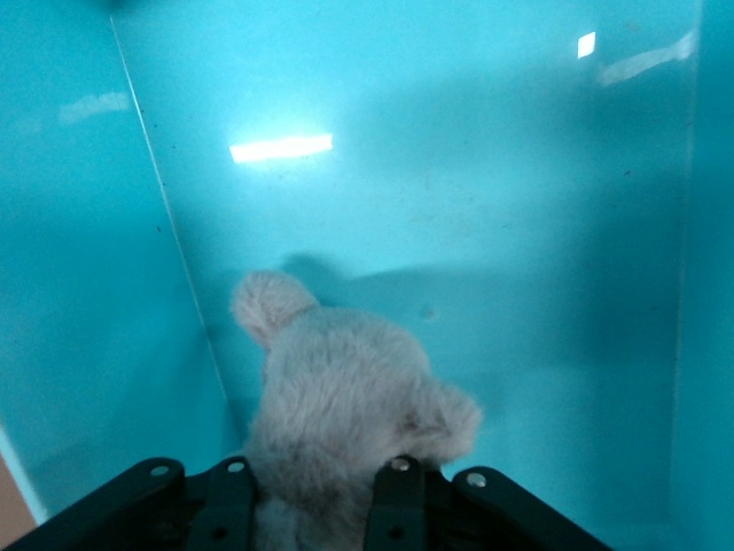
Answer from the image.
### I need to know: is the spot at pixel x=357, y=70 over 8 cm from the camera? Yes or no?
yes

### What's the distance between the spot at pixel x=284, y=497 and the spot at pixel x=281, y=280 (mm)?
Roughly 85 mm.

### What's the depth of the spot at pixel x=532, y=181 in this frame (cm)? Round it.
About 18 cm from the camera.

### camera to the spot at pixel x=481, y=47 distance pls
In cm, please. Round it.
Its depth is about 17 cm.

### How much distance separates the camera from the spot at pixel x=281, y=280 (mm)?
The depth is 173 mm.

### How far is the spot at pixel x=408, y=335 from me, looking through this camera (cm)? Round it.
Close to 15 cm.

